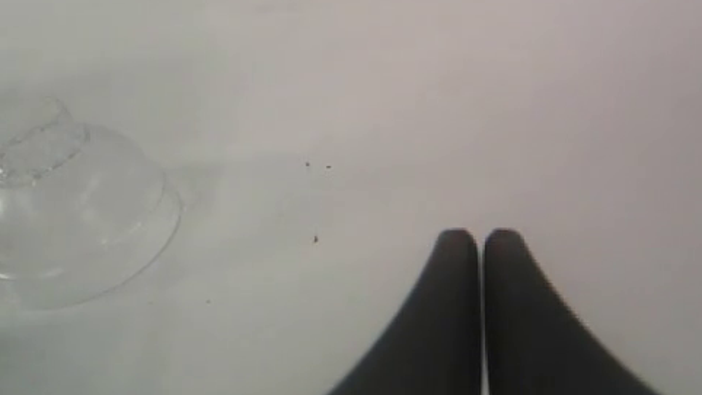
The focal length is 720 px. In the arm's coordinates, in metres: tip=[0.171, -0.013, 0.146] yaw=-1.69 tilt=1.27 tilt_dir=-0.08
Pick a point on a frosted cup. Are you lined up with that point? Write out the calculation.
Frosted cup: at (88, 209)
Spot straight below the gripper: below the picture
Error right in the picture ≈ -0.190 m
Error up in the picture ≈ 0.170 m
Picture right, in the arm's axes = (cos(yaw), sin(yaw)) = (cos(-1.69), sin(-1.69)) = (-0.119, -0.993)
Picture up, in the arm's axes = (-sin(yaw), cos(yaw)) = (0.993, -0.119)
Move = error right × picture right + error up × picture up = -0.190 × (-0.119, -0.993) + 0.170 × (0.993, -0.119) = (0.191, 0.168) m
New position = tip + move = (0.171, -0.013) + (0.191, 0.168) = (0.362, 0.155) m
Length of the move = √(0.191² + 0.168²) = 0.254 m
Lined up (within 0.02 m)? 0.254 ≥ 0.02, so no
